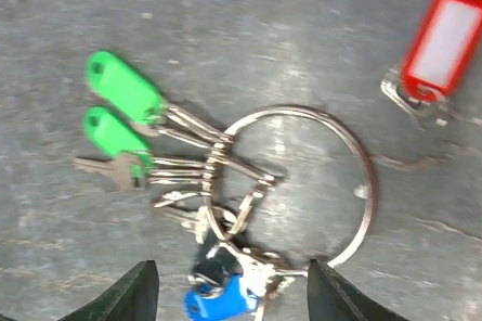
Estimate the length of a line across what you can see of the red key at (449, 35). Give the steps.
True size ≈ 2.2 cm
Opposite edges: (422, 22), (476, 49)
Size in the image = sqrt((476 - 422)^2 + (49 - 22)^2) = 60 px
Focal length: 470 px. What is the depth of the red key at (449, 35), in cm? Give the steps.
Distance from the camera = focal length * true size / size in the image = 470 * 2.2 / 60 = 17.2 cm
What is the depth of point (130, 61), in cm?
24.0
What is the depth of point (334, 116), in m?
0.208
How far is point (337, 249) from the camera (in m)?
0.227
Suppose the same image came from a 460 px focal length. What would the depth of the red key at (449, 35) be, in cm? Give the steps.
Distance from the camera = focal length * true size / size in the image = 460 * 2.2 / 60 = 16.9 cm
